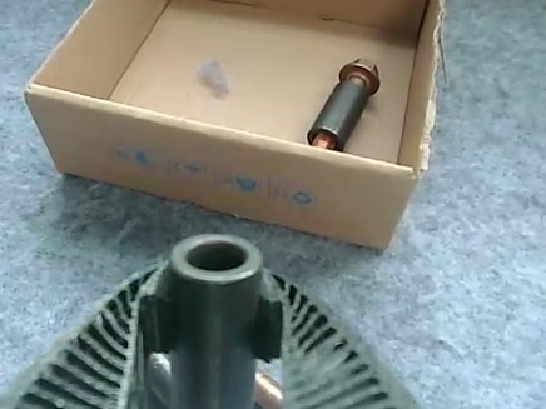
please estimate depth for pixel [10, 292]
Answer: 22 cm
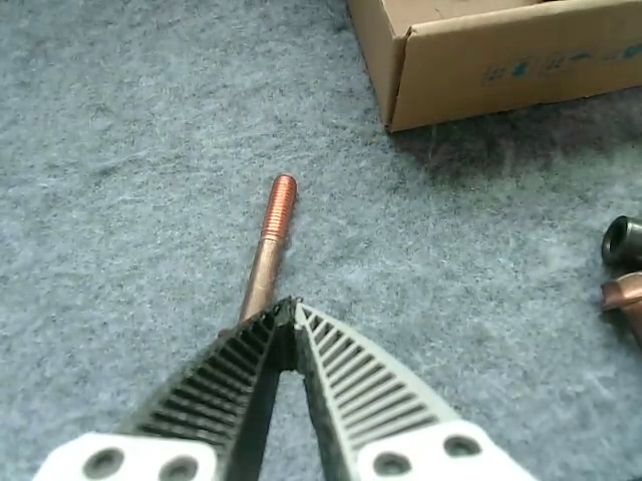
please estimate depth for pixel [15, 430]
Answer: 16 cm
